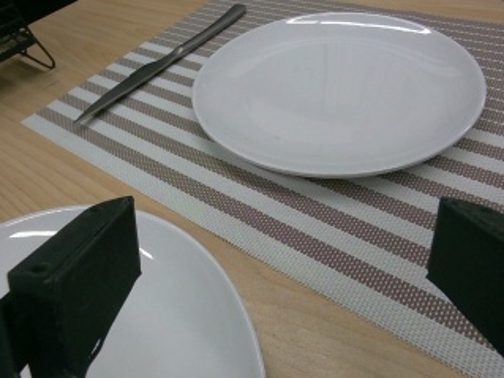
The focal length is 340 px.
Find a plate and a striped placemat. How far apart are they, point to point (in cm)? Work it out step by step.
Plate: pixel (337, 94), depth ≈ 25.5 cm
Striped placemat: pixel (338, 231), depth ≈ 18.3 cm
Difference in the image plane ≈ 9.5 cm
Depth difference = 25.5 - 18.3 = 7.2 cm
Straight-line distance = √(difference in the image plane² + depth difference²) = √(9.5² + 7.2²) = 11.9 cm
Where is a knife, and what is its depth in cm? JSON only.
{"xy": [149, 71], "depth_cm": 30.9}
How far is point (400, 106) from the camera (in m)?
0.236
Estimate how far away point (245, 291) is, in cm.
16.9
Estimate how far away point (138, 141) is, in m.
0.254
